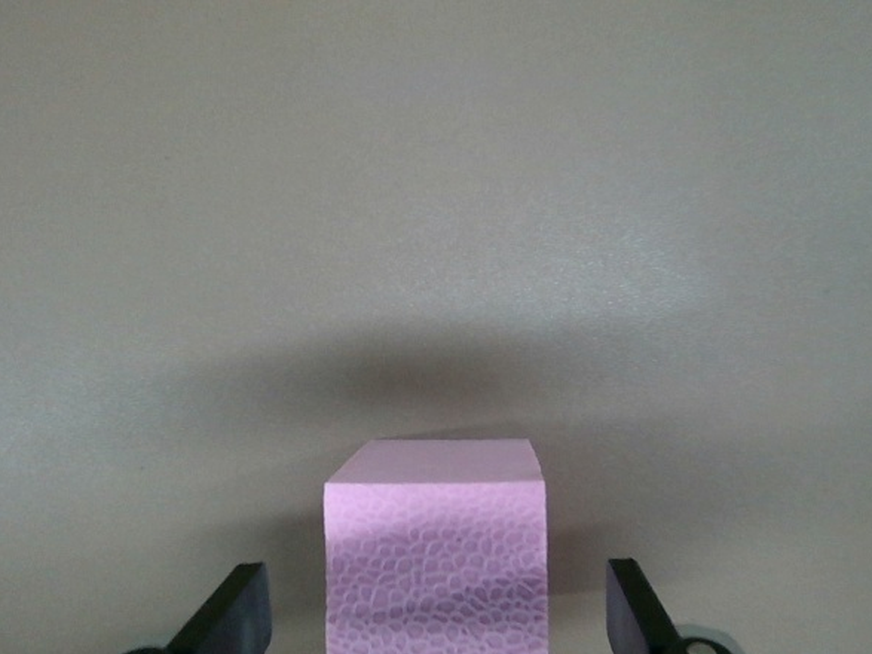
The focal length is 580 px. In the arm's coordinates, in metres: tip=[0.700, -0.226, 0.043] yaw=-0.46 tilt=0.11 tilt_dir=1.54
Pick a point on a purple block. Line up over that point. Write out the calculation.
Purple block: at (436, 523)
Where the gripper would land: (439, 568)
Error right in the picture ≈ 0.001 m
Error up in the picture ≈ 0.017 m
Picture right, in the arm's axes = (cos(yaw), sin(yaw)) = (cos(-0.46), sin(-0.46)) = (0.896, -0.444)
Picture up, in the arm's axes = (-sin(yaw), cos(yaw)) = (0.444, 0.896)
Move = error right × picture right + error up × picture up = 0.001 × (0.896, -0.444) + 0.017 × (0.444, 0.896) = (0.008, 0.015) m
Target = tip + move = (0.700, -0.226) + (0.008, 0.015) = (0.708, -0.211) m
Distance to move = √(0.008² + 0.015²) = 0.017 m
Lined up to begin with (within 0.02 m)? 0.017 < 0.02, so yes
